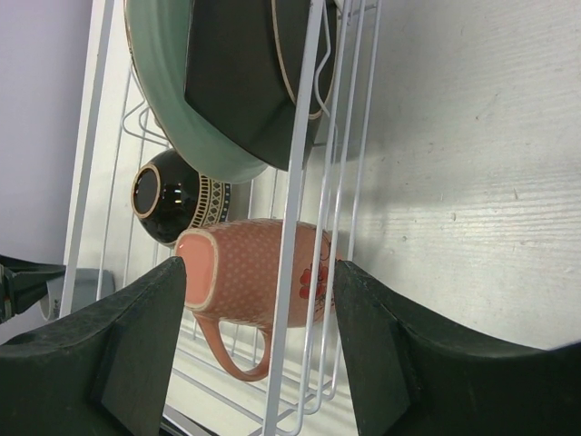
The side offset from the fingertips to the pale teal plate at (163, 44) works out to 0.050 metres to the left.
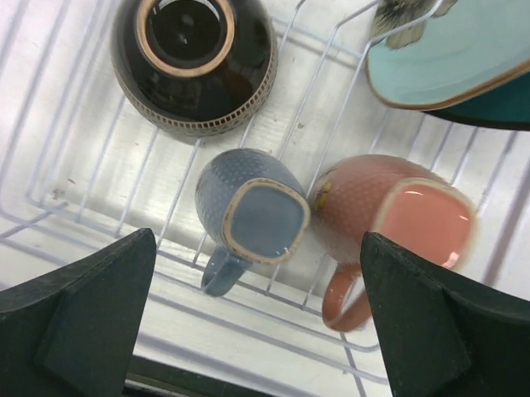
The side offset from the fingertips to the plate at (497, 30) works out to 0.116 metres to the right.
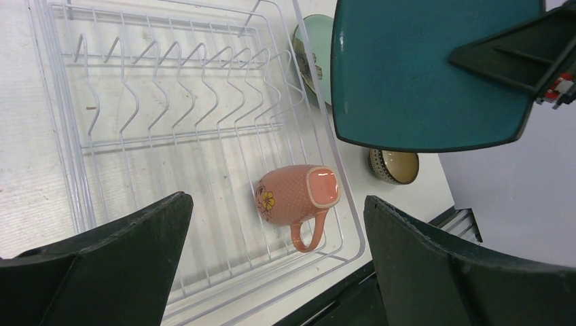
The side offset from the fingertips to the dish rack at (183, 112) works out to 0.142 metres to the left.
